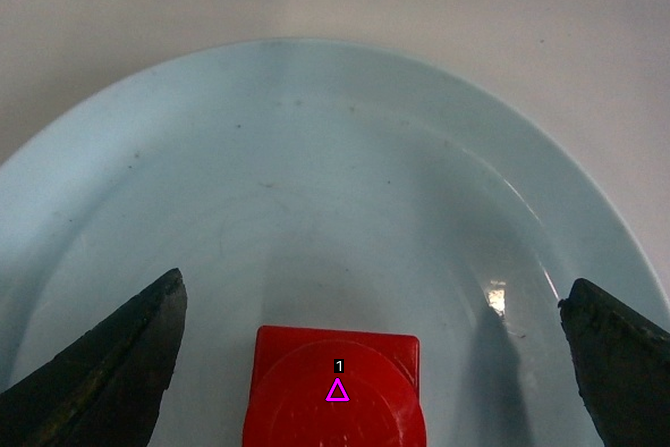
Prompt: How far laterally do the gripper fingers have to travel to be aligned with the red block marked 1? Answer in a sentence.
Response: Compared with the fingertips, the red block marked 1 sits off to the side by 0.008 m left.

